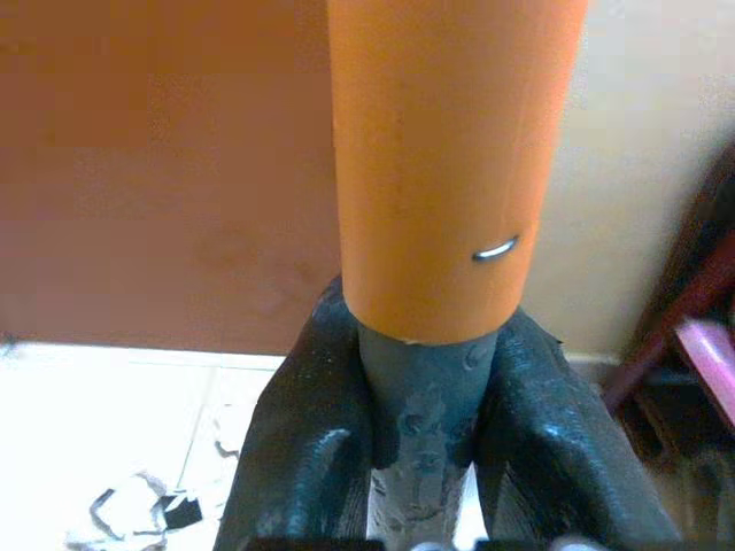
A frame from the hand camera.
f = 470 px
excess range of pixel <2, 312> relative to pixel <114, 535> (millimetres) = 139
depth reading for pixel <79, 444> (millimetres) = 812
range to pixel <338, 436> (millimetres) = 59
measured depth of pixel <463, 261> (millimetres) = 55
